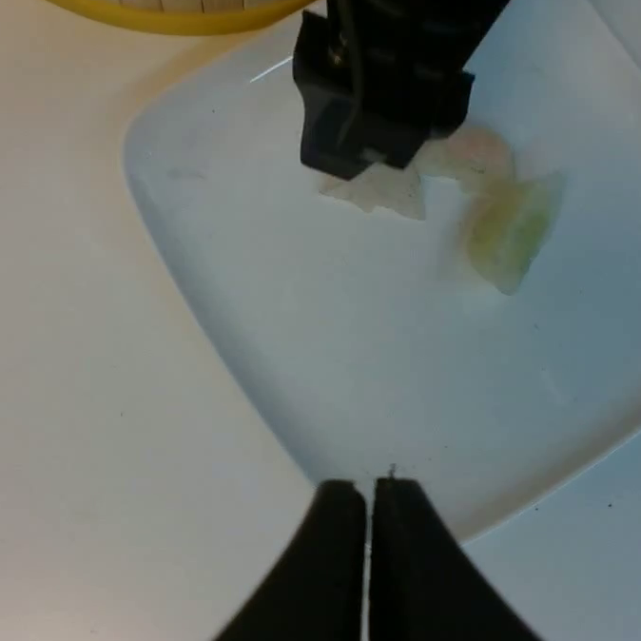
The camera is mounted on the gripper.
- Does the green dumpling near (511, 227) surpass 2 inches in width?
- No
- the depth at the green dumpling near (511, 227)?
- Its depth is about 376 millimeters.
